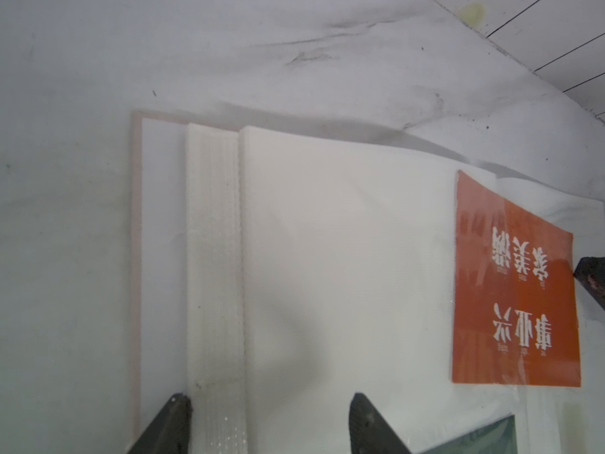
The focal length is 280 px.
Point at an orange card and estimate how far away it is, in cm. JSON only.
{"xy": [516, 326], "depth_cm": 16.6}
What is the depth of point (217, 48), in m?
0.12
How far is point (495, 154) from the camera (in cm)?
20.1
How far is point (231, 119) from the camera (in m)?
0.12
